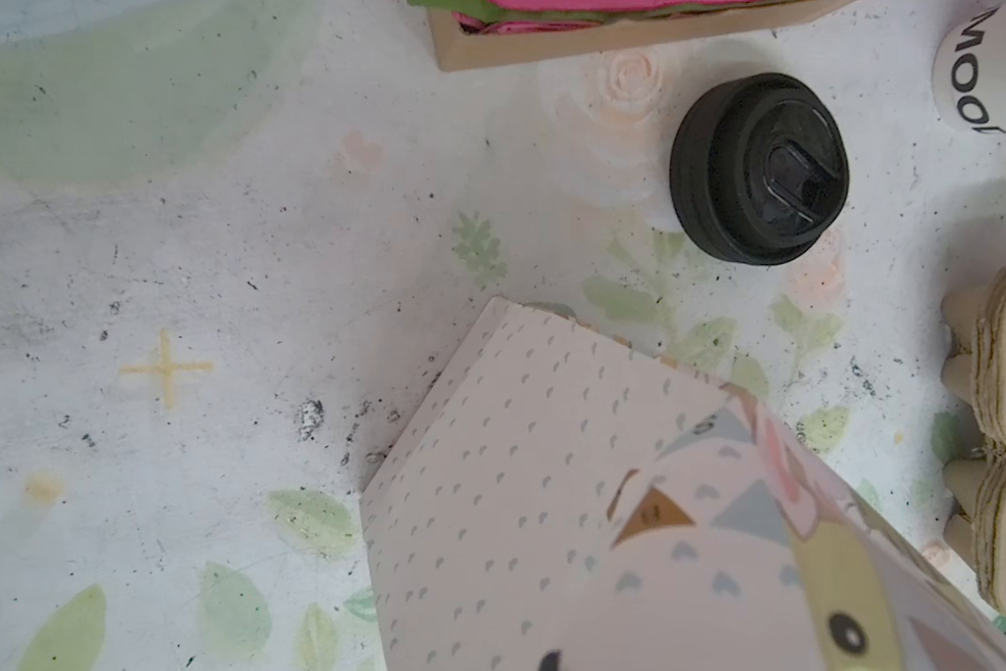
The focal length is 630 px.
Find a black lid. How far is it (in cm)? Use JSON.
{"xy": [759, 160], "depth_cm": 30.3}
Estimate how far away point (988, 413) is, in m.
0.38
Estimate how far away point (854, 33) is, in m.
0.36
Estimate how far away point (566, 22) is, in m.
0.25
